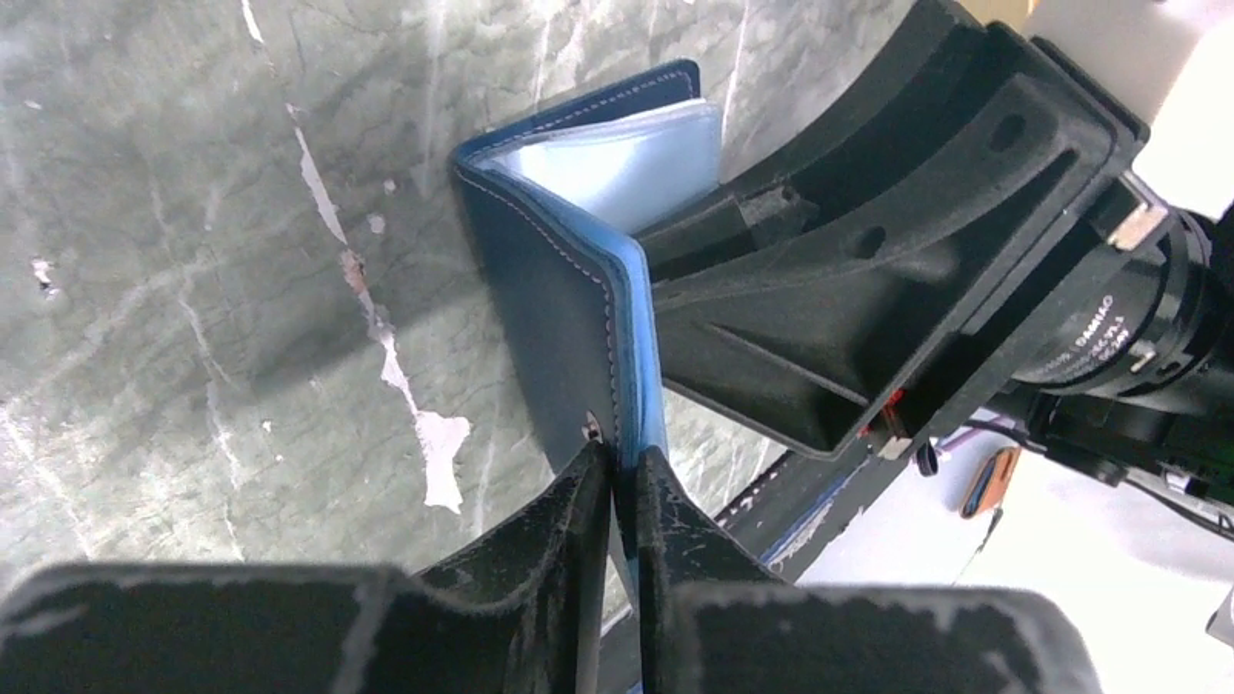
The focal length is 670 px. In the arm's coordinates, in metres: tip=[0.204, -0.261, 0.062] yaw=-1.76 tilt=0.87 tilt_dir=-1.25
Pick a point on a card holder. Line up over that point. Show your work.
Card holder: pixel (553, 308)
Spot straight below the gripper: (562, 413)
Gap right in the image ≈ 0.000 m
Gap up in the image ≈ 0.028 m
Image right, in the arm's axes = (cos(yaw), sin(yaw)) = (cos(-1.76), sin(-1.76)) = (-0.188, -0.982)
Image up, in the arm's axes = (-sin(yaw), cos(yaw)) = (0.982, -0.188)
Move = gap right · image right + gap up · image up = 0.000 · (-0.188, -0.982) + 0.028 · (0.982, -0.188) = (0.027, -0.005) m
Goal = tip + move = (0.204, -0.261) + (0.027, -0.005) = (0.231, -0.266) m
Distance to move = √(0.027² + (-0.005)²) = 0.027 m
Lined up to begin with (within 0.02 m)? 0.027 ≥ 0.02, so no
